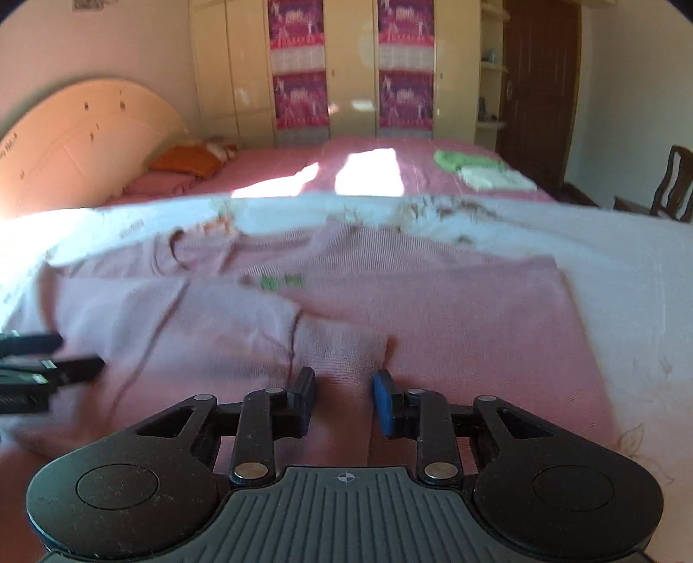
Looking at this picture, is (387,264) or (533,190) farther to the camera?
(533,190)

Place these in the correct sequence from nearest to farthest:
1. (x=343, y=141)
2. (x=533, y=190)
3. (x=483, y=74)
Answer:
(x=533, y=190) → (x=343, y=141) → (x=483, y=74)

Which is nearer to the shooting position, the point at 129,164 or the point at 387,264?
the point at 387,264

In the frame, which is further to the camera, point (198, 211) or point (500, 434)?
point (198, 211)

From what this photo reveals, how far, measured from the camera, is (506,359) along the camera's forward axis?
16.6 cm

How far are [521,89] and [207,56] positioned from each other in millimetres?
2590

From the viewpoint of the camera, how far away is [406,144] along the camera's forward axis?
1.54 metres

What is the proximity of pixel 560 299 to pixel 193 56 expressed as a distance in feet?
8.76

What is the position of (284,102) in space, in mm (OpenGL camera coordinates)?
(-458, 1419, -1996)

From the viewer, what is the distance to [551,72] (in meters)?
1.94

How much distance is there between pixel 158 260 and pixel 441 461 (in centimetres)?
29.6

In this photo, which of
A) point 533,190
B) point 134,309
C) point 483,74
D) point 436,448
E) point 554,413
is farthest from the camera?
point 483,74

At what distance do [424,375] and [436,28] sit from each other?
243.4cm

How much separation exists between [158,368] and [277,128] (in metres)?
2.38

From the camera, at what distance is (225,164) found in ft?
5.29

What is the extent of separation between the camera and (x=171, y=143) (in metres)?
1.68

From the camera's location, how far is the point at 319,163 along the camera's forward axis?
1.33 metres

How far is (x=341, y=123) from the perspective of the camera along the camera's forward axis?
2.10 meters

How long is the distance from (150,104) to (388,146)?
1409mm

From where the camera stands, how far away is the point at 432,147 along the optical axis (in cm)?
149.8

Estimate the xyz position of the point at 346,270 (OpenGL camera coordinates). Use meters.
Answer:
(-0.001, 0.021, -0.239)

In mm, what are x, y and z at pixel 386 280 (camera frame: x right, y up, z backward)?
(27, 13, -226)

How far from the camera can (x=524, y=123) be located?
229.8 cm
